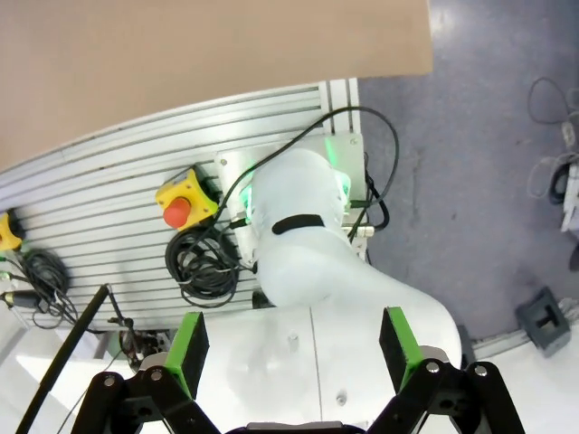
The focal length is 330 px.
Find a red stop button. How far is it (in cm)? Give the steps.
Position in the image: (175, 214)
Edge pixels: (169, 204), (186, 221)
Apparent size = sqrt((186 - 169)**2 + (221 - 204)**2) = 24 px
Physical size ~ 3.6 cm
Depth = focal length * physical size / apparent size = 330 * 3.6 / 24 = 49.5 cm
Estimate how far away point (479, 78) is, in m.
1.130
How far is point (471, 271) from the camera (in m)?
1.721
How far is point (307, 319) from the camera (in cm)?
26.1
